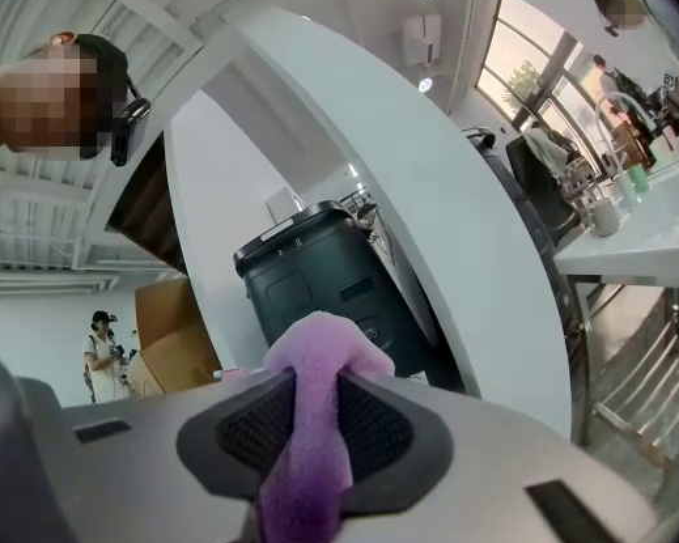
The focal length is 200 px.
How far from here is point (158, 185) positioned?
1.40 meters

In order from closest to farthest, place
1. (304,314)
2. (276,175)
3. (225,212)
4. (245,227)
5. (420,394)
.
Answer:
1. (420,394)
2. (304,314)
3. (225,212)
4. (245,227)
5. (276,175)

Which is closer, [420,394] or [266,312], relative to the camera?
[420,394]

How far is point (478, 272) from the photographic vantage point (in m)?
0.32

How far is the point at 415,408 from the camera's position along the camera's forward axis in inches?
2.54

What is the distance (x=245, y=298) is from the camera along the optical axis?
959 mm

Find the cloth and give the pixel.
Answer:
(310, 441)

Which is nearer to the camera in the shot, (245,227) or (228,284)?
(228,284)

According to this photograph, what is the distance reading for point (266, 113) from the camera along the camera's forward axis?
9.011 ft

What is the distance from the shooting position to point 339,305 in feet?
2.16

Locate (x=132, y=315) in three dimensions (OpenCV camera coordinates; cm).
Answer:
(-325.6, 71.8, 213.6)

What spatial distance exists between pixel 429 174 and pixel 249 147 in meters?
2.91

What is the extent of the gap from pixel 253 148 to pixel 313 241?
106.13 inches

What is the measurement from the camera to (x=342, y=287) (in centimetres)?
66.9

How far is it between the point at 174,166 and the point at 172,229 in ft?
4.70

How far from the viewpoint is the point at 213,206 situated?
1060mm

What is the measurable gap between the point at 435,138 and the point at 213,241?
105.1 centimetres

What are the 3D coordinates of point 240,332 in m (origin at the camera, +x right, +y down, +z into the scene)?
(-0.448, 0.283, 0.811)
